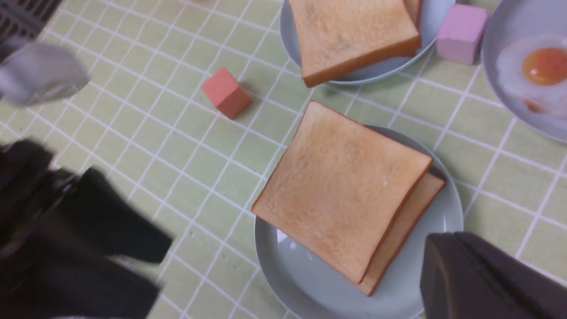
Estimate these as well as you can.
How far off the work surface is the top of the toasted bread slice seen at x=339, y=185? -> About 6.0 centimetres
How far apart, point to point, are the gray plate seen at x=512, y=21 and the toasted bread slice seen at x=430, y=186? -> About 17.9 centimetres
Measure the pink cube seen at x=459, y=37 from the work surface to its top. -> About 3.6 centimetres
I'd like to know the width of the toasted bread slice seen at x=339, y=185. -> About 10.9 centimetres
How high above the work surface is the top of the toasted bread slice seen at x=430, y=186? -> About 2.8 centimetres
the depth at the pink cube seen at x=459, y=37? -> About 35.5 centimetres
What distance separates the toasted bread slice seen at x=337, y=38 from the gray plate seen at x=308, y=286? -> About 24.2 centimetres
